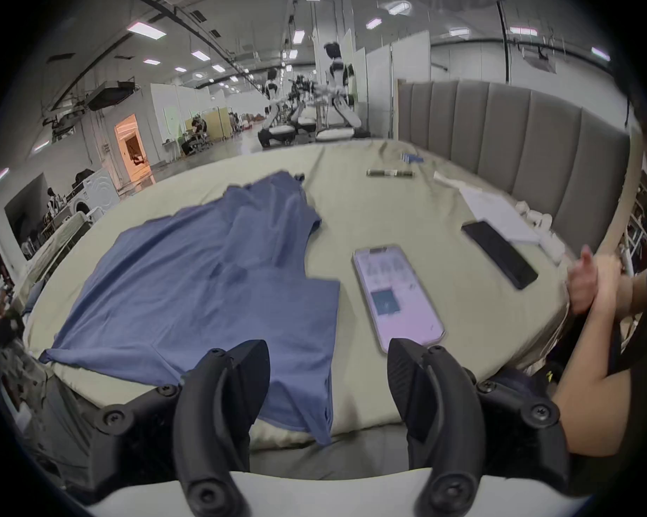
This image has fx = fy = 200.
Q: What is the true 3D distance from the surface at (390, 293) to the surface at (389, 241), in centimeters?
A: 10.7
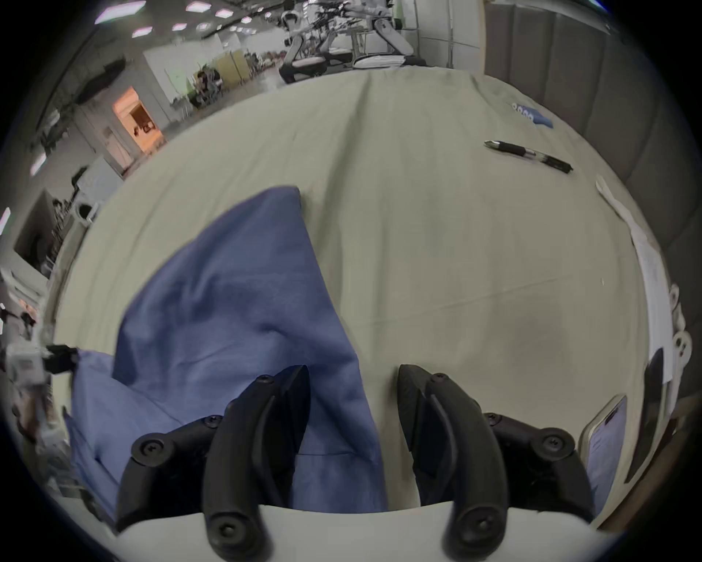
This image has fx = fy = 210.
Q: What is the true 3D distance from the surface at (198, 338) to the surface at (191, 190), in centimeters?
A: 17.7
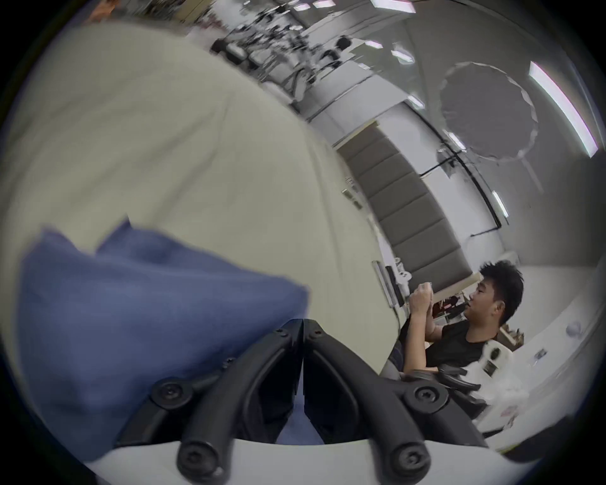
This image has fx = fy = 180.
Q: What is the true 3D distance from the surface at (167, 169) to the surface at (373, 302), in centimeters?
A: 48.8
